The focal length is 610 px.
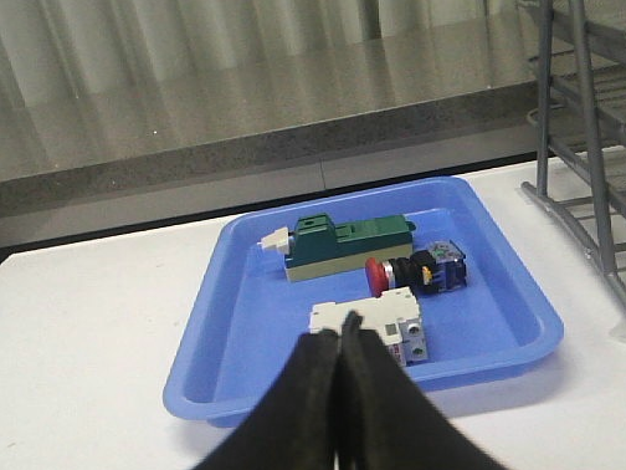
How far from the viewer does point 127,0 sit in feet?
3.802

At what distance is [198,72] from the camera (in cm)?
121.9

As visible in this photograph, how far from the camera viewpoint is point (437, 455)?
7.4 cm

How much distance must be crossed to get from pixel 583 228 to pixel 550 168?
160mm

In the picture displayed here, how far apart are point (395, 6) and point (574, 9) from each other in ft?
2.703

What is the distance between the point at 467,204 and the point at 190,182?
0.344 metres

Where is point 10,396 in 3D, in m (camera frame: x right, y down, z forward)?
(-0.240, 0.128, 0.498)

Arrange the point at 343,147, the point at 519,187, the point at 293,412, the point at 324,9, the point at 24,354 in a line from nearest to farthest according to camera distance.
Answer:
the point at 293,412 < the point at 24,354 < the point at 519,187 < the point at 343,147 < the point at 324,9

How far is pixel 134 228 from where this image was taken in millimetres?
777

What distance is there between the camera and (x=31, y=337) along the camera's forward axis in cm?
58.1

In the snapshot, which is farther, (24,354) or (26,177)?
(26,177)

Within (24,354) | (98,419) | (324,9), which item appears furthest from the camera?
(324,9)

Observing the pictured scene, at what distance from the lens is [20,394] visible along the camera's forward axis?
1.626 feet

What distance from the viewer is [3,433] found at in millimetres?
454

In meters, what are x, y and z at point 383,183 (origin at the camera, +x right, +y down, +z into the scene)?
(0.085, -0.062, 0.734)

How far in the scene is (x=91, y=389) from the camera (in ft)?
1.576

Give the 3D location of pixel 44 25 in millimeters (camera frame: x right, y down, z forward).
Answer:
(-509, -397, 1182)

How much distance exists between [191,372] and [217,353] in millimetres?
45

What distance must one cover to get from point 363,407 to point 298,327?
406 millimetres

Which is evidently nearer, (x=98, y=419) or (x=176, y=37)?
(x=98, y=419)

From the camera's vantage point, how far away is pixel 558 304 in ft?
1.462

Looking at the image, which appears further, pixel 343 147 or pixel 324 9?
pixel 324 9

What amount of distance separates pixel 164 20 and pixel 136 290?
28.67 inches
